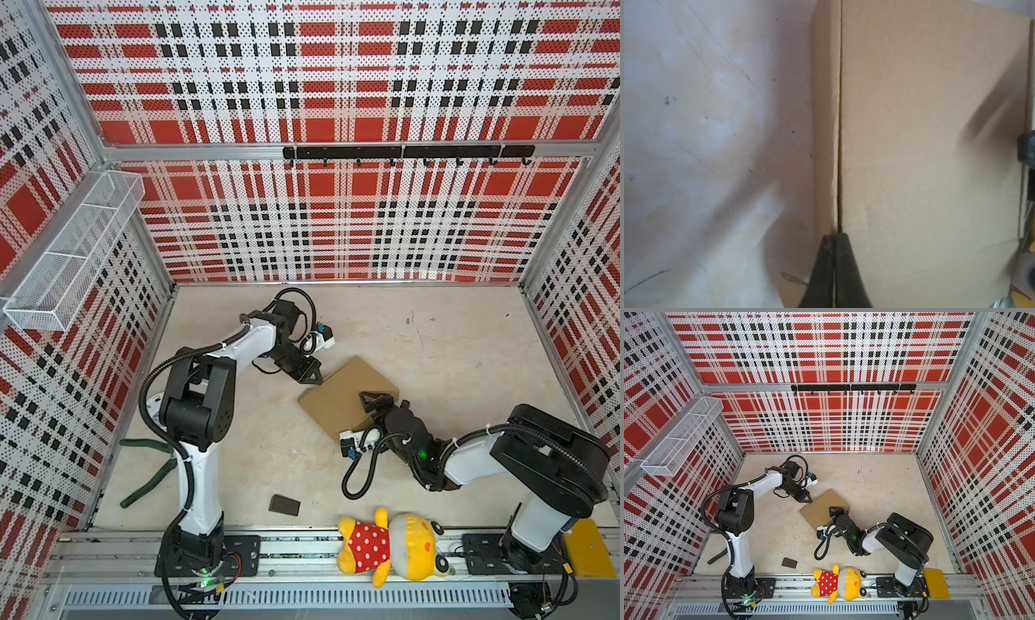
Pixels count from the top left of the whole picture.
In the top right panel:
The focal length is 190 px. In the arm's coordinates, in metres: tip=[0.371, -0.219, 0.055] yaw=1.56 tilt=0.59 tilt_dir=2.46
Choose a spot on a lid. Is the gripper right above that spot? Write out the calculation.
Lid: pixel (928, 123)
Spot straight below the gripper: (806, 211)
Gap right in the picture ≈ 0.054 m
Gap up in the picture ≈ 0.059 m
Picture right, in the arm's axes = (cos(yaw), sin(yaw)) = (cos(1.56), sin(1.56)) = (0.011, 1.000)
Picture up, in the arm's axes = (-sin(yaw), cos(yaw)) = (-1.000, 0.011)
Move = gap right × picture right + gap up × picture up = 0.054 × (0.011, 1.000) + 0.059 × (-1.000, 0.011) = (-0.058, 0.055) m
Target = tip + move = (0.371, -0.219) + (-0.058, 0.055) = (0.313, -0.164) m
Length of the move = √((-0.058)² + 0.055²) = 0.080 m
Lined up (within 0.02 m)? 0.080 ≥ 0.02, so no
